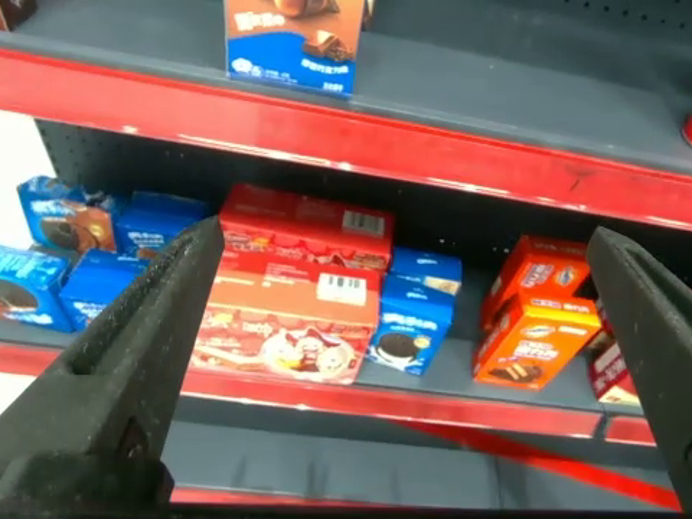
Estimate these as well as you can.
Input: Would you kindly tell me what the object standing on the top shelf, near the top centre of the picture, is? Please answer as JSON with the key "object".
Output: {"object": "snack box"}
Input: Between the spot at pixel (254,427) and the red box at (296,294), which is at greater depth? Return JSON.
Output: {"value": "spot at pixel (254,427)"}
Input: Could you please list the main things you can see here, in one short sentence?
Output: I can see grey shelves with red edges, several blue, red and orange snack boxes, and two dark gripper fingers.
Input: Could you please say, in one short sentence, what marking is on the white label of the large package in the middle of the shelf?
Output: The white label has a black barcode printed on it.
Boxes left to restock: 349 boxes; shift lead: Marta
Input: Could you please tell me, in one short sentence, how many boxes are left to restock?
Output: There are 349 boxes left to restock.
